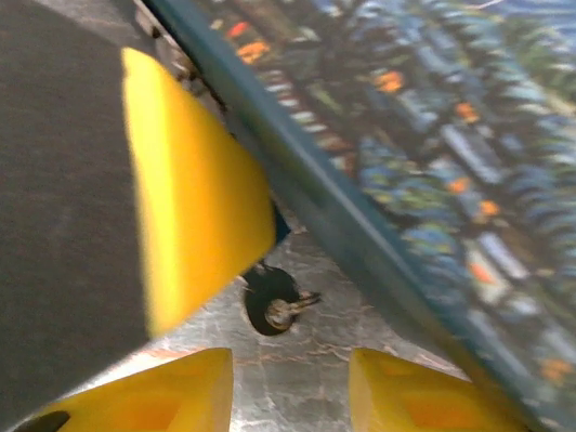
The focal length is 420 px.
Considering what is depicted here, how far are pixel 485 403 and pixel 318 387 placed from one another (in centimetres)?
6.6

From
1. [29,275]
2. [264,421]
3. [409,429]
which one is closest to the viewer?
[29,275]

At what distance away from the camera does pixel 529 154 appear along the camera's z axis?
0.056 meters

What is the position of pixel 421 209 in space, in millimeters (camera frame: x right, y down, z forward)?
(17, -1, 53)

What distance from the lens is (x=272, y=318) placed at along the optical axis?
0.420 ft

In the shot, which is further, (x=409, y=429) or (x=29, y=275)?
(x=409, y=429)

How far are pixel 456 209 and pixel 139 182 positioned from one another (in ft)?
0.127

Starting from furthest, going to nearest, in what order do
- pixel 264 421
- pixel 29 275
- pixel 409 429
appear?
pixel 264 421 > pixel 409 429 > pixel 29 275

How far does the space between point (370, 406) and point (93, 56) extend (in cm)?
6.6

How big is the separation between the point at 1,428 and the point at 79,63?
3.8 cm

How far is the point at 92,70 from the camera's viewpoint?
4.9 cm

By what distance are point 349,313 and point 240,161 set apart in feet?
0.238

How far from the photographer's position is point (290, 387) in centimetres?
12.6

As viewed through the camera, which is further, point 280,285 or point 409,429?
point 280,285

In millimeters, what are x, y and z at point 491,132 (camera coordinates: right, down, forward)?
(26, -11, 54)

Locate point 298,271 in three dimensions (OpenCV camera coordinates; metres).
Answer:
(0.003, 0.017, 0.130)

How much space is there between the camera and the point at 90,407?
0.220 ft

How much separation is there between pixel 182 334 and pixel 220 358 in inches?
1.95

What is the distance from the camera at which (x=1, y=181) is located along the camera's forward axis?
0.135 ft

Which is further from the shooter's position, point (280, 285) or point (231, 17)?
point (280, 285)

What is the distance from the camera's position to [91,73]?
0.049 m

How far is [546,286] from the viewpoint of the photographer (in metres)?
0.052

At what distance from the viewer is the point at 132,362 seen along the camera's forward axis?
128 millimetres
